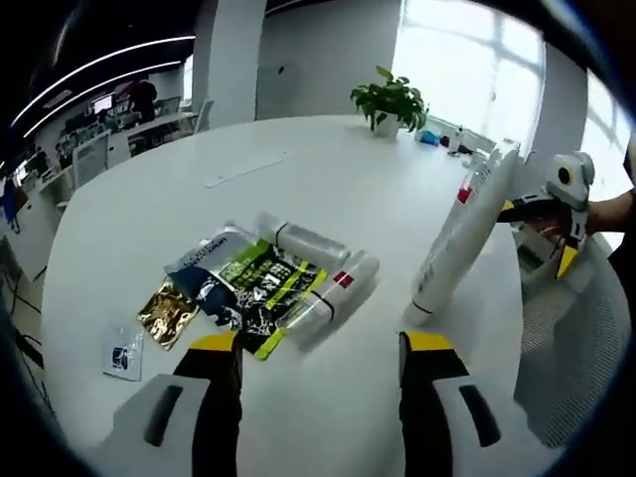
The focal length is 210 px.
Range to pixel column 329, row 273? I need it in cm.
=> 22.4 cm.
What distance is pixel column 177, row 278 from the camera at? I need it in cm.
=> 19.3 cm.
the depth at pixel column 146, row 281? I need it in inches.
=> 7.4 in.
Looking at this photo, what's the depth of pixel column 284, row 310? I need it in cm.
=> 19.1 cm.
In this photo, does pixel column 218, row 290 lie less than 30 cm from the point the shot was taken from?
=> Yes.
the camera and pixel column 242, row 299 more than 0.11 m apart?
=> Yes.
